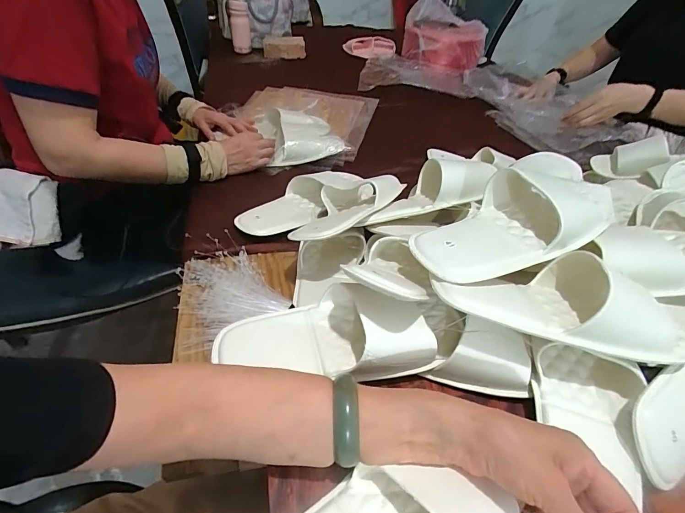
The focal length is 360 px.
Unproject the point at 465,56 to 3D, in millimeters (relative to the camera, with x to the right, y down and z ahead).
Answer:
(485, -788, 1429)

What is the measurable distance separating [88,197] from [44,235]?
95 millimetres

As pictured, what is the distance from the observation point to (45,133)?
51.2 centimetres

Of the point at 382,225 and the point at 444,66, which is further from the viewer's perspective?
the point at 444,66

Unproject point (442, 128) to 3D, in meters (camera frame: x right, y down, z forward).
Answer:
(0.302, -0.389, 1.100)

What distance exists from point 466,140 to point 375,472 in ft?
3.27

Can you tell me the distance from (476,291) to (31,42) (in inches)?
27.63

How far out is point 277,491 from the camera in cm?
29.0

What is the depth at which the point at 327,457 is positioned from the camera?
0.892 ft

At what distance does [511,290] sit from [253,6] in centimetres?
143.8

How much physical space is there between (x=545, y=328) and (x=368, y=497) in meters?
0.20

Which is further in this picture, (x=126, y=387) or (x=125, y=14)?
(x=125, y=14)

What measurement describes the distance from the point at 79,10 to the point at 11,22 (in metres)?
0.12

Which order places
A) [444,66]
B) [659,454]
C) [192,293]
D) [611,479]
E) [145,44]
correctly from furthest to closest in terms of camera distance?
[444,66]
[145,44]
[192,293]
[659,454]
[611,479]

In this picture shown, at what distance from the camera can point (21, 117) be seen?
50.7 centimetres

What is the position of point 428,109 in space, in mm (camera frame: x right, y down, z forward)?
(266, -457, 1121)

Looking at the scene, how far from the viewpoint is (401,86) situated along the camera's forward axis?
116.7cm

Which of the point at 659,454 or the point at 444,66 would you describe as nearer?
the point at 659,454

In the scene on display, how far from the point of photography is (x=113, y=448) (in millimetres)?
236

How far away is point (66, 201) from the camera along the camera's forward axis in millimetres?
662

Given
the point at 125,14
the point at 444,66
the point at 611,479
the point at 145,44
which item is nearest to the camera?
the point at 611,479

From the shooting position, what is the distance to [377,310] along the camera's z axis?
403mm

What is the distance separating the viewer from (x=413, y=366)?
350 millimetres
